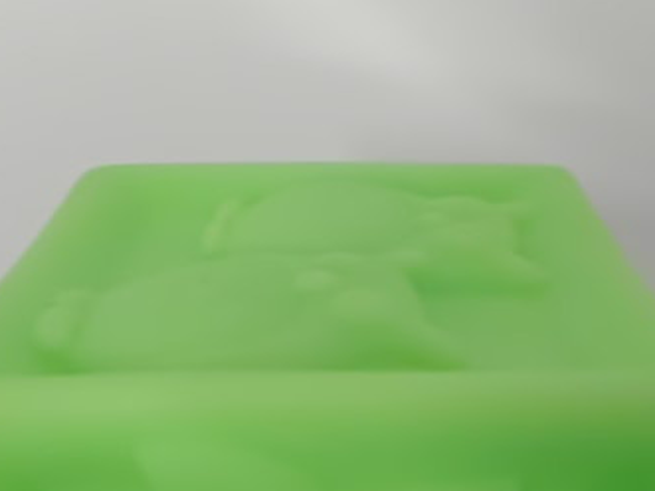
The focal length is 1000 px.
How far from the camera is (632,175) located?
0.605 ft

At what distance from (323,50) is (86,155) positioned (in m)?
0.048

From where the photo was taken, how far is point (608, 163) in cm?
18.4

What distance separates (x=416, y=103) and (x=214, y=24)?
0.039 m

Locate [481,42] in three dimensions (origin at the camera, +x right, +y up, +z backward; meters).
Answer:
(0.028, 0.036, -0.176)

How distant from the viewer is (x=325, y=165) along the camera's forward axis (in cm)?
10.7

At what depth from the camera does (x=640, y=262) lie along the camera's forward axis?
0.190 meters

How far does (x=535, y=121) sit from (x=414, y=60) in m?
0.025

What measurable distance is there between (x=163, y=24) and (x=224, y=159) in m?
0.027

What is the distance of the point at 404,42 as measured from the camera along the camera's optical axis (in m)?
0.176

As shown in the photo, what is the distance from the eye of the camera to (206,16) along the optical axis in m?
0.175

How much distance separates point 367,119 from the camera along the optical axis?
181 mm

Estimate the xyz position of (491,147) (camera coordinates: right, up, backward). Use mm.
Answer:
(30, 18, -183)

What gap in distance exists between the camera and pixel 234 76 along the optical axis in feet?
0.585

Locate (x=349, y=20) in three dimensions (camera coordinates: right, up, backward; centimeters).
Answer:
(0.4, 4.0, -17.5)

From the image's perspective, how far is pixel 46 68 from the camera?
17.8cm
